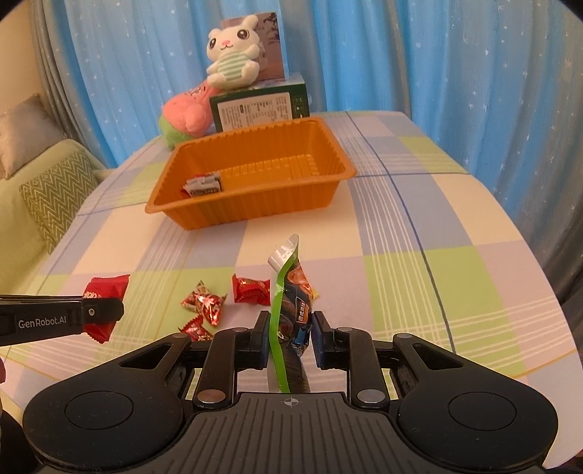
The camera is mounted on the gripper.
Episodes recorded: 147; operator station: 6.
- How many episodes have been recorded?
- 147 episodes
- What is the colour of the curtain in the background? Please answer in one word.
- Blue
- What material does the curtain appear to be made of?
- Fabric
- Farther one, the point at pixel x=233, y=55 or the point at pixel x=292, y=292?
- The more distant is the point at pixel x=233, y=55.
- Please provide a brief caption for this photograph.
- Robot gripper above a striped tabletop
